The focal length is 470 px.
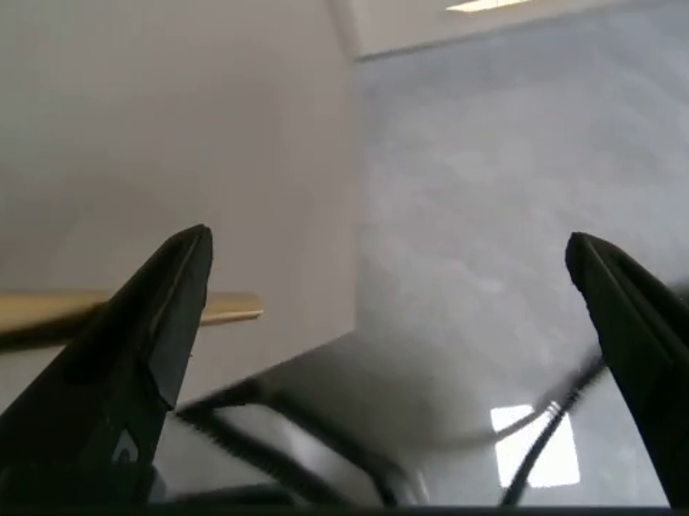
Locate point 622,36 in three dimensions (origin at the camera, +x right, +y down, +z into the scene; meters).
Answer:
(0.433, -0.346, 0.717)

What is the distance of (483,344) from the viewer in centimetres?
70.7

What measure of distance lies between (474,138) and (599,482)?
539 millimetres

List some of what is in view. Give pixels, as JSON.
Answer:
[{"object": "handle", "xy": [45, 318]}]

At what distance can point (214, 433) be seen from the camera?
1.677ft

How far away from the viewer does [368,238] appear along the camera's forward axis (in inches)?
29.79

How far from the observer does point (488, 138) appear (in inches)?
29.09

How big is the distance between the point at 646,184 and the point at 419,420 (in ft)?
1.62

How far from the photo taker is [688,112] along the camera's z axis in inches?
27.24

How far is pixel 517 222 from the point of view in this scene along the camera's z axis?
0.72 m

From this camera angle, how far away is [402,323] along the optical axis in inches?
28.85

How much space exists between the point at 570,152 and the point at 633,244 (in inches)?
6.54

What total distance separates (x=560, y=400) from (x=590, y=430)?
0.182ft

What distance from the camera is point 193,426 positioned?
518 millimetres

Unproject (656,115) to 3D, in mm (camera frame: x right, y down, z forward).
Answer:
(476, -218, 700)
